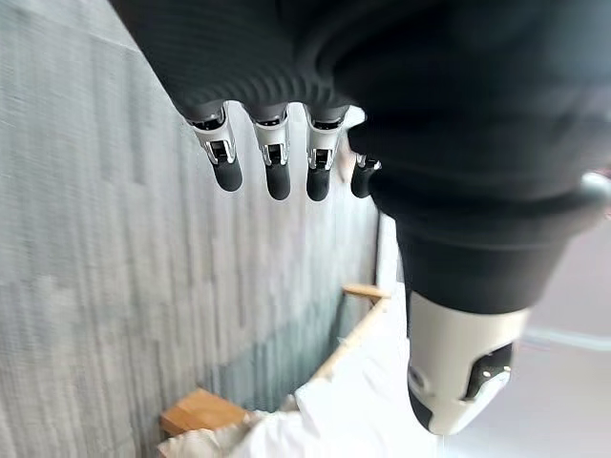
Can you measure the point at (364, 374) to the point at (242, 296)?
(a) 0.258 meters
(b) 0.439 meters
Answer:
(b) 0.439 meters
the point at (242, 296) further than 0.4 meters from cam
(a) No
(b) Yes
Answer:
(b) Yes
At what distance from the camera does the point at (41, 107) appear?
(a) 0.480 meters
(b) 0.260 meters
Answer:
(a) 0.480 meters
How far from the camera would you say the point at (303, 236) is?
(a) 1.195 meters
(b) 1.945 meters
Answer:
(a) 1.195 meters
Estimate how far from the lens the point at (364, 374) is.
(a) 0.880 meters
(b) 2.745 meters
(c) 1.554 meters
Answer:
(a) 0.880 meters
